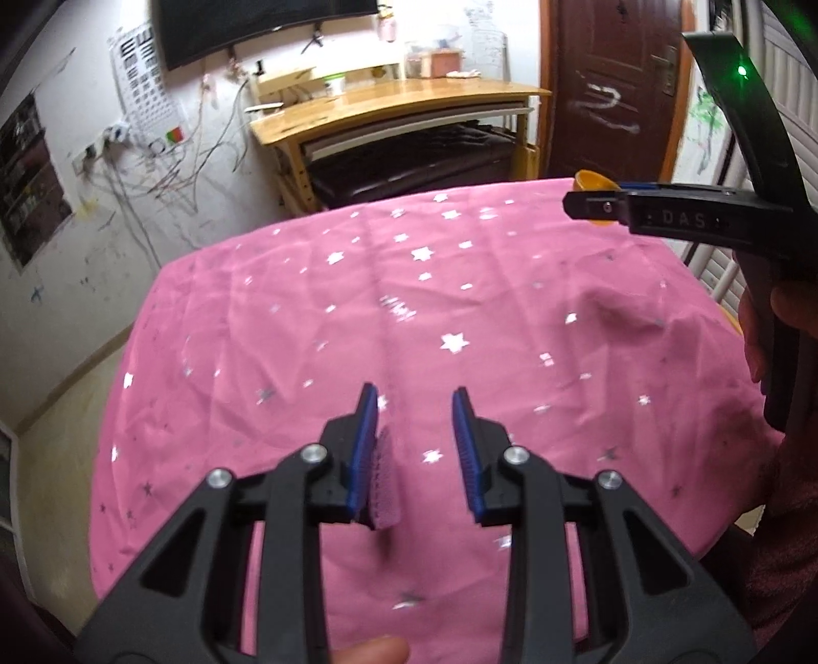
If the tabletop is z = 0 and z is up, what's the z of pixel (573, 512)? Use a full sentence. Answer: Measured up from the tabletop, pixel (573, 512) is at 81 mm.
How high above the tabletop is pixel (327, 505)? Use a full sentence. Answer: Relative to the tabletop, the height of pixel (327, 505) is 87 mm.
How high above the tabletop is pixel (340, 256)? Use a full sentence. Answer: Pixel (340, 256) is 0 mm above the tabletop.
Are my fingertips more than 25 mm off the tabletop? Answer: Yes.
